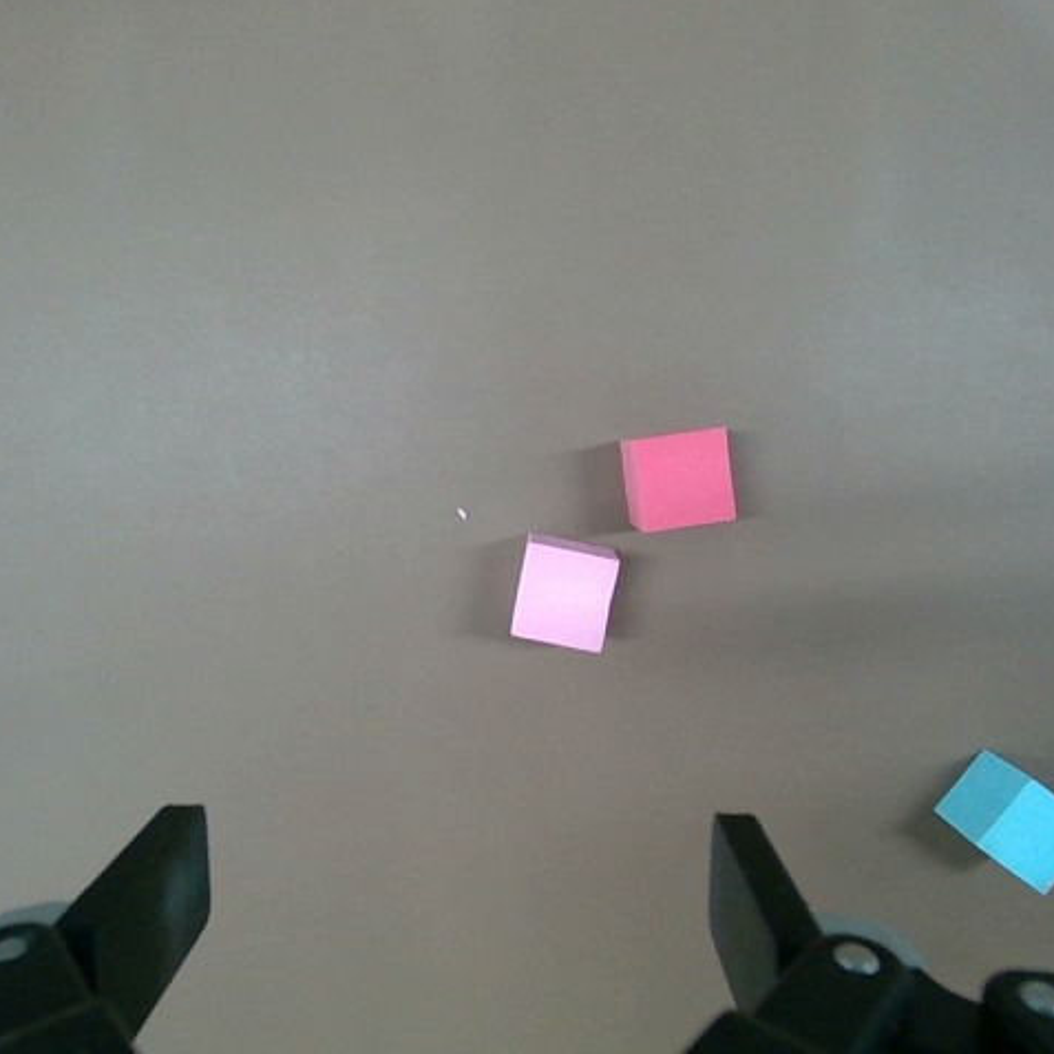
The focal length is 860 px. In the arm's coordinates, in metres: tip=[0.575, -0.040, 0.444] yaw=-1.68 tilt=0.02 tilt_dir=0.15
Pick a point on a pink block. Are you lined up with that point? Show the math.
Pink block: at (568, 577)
Where the gripper would land: (505, 577)
Error right in the picture ~ 0.043 m
Error up in the picture ~ 0.007 m
Picture right, in the arm's axes = (cos(yaw), sin(yaw)) = (cos(-1.68), sin(-1.68)) = (-0.109, -0.994)
Picture up, in the arm's axes = (-sin(yaw), cos(yaw)) = (0.994, -0.109)
Move = error right * picture right + error up * picture up = 0.043 * (-0.109, -0.994) + 0.007 * (0.994, -0.109) = (0.002, -0.044) m
Goal = tip + move = (0.575, -0.040) + (0.002, -0.044) = (0.577, -0.084) m
Length of the move = sqrt(0.002**2 + (-0.044)**2) = 0.044 m
Lined up (within 0.02 m)? 0.044 >= 0.02, so no
